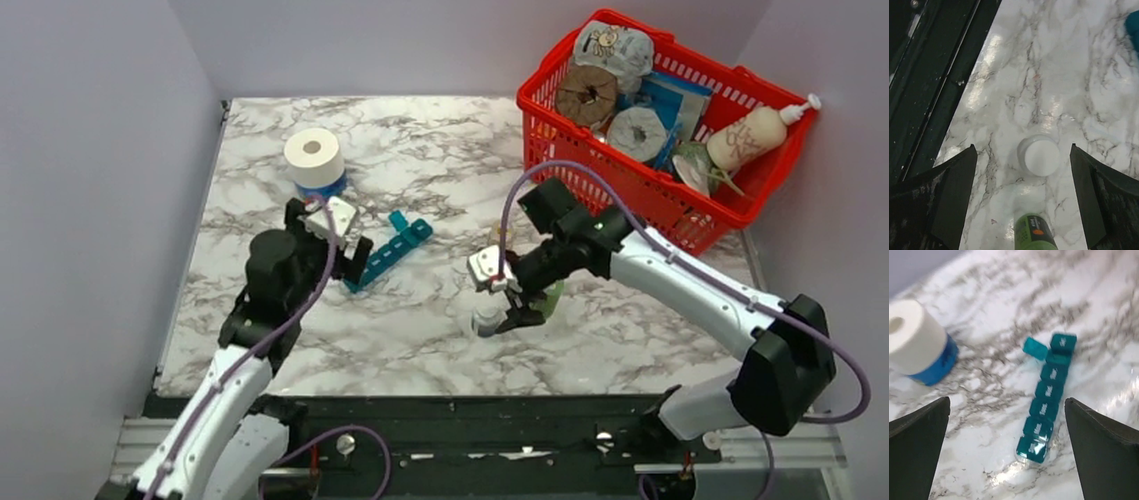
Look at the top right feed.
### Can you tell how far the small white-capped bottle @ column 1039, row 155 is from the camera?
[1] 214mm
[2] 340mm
1

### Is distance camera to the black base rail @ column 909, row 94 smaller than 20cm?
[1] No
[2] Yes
1

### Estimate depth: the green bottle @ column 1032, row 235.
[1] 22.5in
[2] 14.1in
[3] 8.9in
3

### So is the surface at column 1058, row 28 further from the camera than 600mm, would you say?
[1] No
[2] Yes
1

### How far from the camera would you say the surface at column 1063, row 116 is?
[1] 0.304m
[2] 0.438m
1

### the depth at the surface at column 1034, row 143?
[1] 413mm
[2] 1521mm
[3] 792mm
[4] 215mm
4

